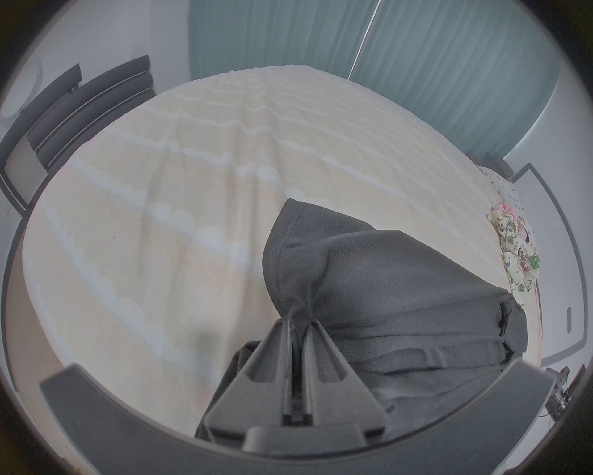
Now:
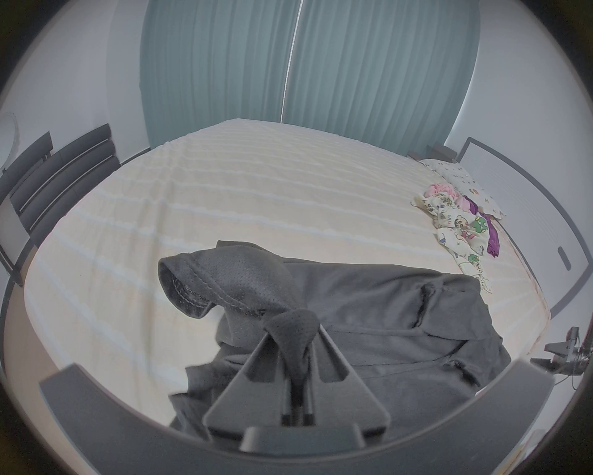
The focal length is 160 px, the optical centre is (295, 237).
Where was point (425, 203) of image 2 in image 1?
[499, 222]
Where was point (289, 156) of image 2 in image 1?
[388, 123]
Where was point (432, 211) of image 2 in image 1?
[502, 231]
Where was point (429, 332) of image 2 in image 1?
[502, 344]
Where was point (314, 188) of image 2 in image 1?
[428, 173]
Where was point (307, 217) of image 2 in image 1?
[437, 208]
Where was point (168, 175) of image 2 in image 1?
[257, 102]
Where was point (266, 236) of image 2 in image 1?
[417, 222]
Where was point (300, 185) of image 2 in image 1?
[417, 165]
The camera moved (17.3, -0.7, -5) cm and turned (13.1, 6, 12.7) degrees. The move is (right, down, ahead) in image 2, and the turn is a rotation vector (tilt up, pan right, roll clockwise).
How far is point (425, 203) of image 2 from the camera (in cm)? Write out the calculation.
Same point in image 1: (499, 222)
Lens distortion: too large to triangulate
Estimated depth ≈ 39.4 cm
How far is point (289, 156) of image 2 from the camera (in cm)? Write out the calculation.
Same point in image 1: (388, 123)
Lens distortion: too large to triangulate
Estimated depth ≈ 49.3 cm
